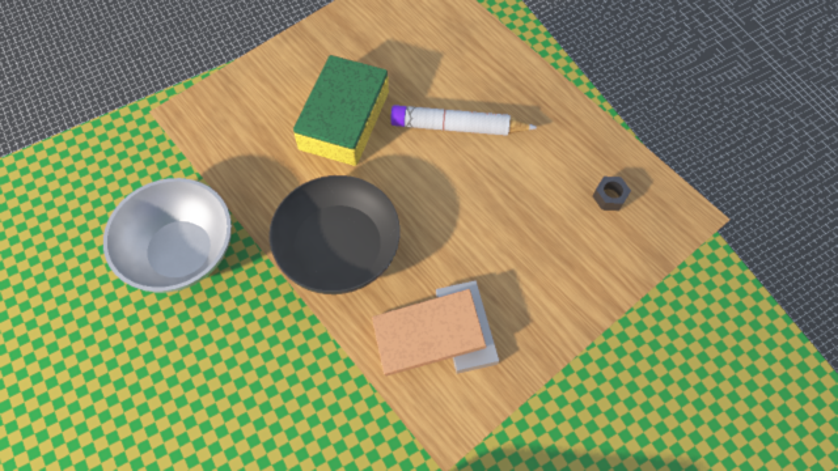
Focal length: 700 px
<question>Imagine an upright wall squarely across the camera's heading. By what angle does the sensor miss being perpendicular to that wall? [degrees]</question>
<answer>Approximately 26°.</answer>
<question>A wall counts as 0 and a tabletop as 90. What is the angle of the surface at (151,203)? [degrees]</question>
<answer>Approximately 30°.</answer>
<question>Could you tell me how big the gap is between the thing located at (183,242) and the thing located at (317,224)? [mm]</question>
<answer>Approximately 30 mm.</answer>
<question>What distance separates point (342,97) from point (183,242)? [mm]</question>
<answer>Approximately 180 mm.</answer>
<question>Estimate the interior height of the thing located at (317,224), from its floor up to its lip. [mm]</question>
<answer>Approximately 22 mm.</answer>
